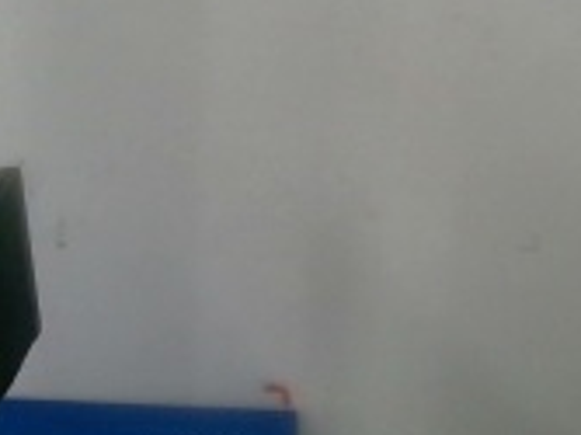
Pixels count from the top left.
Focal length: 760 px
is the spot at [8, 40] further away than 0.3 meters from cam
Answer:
No.
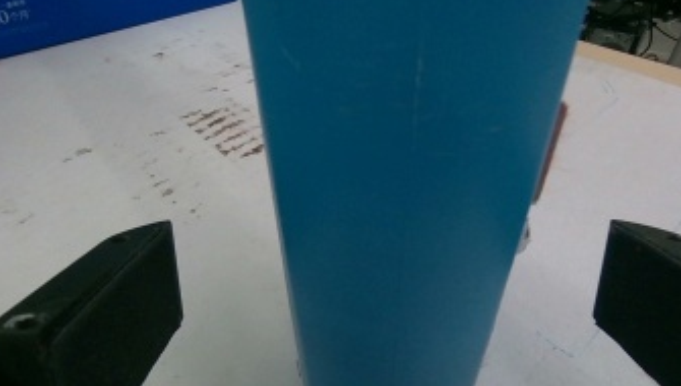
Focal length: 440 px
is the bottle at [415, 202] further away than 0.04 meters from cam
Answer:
Yes.
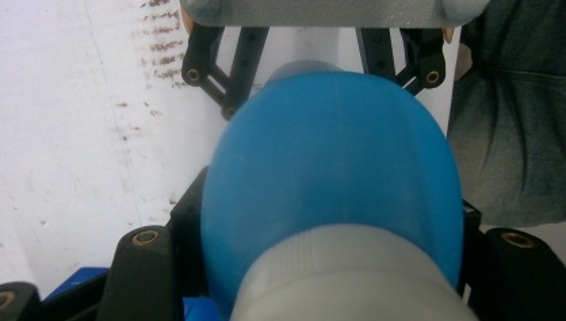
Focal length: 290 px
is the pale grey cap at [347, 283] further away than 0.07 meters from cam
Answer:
No.
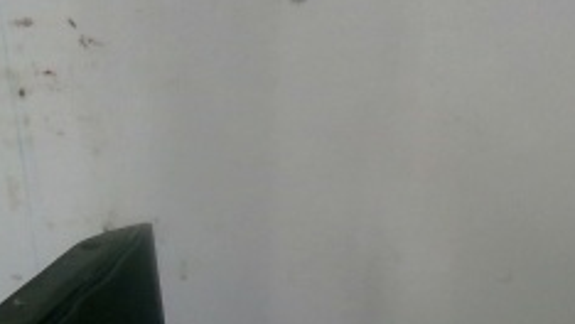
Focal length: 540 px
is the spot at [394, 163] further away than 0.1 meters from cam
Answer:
Yes.
